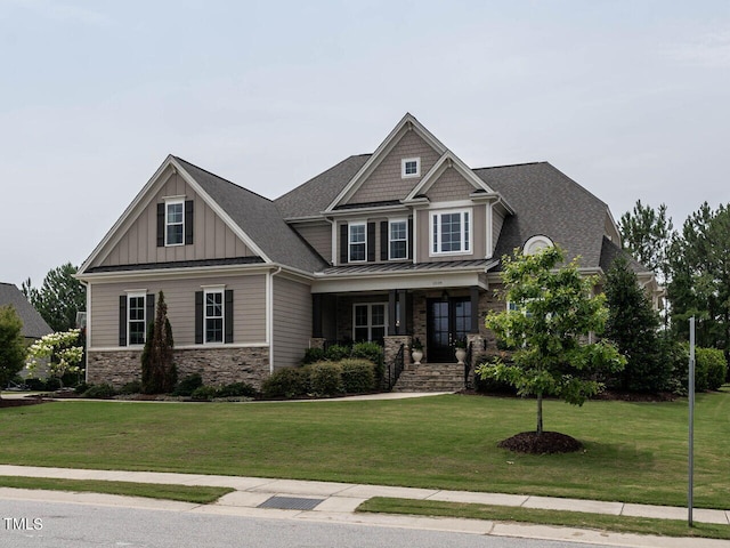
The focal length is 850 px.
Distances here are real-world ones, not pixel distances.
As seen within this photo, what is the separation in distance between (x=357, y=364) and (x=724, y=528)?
1735 cm

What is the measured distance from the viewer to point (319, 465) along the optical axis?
574 inches

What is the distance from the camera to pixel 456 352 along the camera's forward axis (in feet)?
91.7

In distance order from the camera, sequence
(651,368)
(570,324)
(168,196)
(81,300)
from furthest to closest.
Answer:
(81,300) > (168,196) > (651,368) > (570,324)

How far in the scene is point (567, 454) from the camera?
1502cm

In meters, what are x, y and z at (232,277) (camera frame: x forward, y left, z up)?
(28.61, 4.49, -0.14)

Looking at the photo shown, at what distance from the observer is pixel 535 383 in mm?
15383

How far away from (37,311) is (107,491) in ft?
174

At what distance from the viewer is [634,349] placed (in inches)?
997

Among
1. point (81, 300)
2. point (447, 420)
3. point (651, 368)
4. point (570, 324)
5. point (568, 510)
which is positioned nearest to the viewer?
point (568, 510)

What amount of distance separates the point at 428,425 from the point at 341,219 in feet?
50.1

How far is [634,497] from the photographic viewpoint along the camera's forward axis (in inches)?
463

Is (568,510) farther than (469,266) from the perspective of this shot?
No

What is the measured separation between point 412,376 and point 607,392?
20.5ft

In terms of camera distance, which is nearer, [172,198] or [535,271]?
[535,271]

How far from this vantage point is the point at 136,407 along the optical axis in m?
23.5

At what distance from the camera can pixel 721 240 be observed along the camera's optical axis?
47875 millimetres

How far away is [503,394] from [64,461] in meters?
13.9

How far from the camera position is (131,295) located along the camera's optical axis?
98.7ft

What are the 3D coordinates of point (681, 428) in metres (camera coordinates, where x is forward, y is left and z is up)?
(18.77, -7.02, -3.43)

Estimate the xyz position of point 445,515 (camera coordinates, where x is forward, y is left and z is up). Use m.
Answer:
(10.54, -1.00, -3.01)

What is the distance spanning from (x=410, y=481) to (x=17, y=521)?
5.70m

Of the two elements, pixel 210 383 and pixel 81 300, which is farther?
pixel 81 300
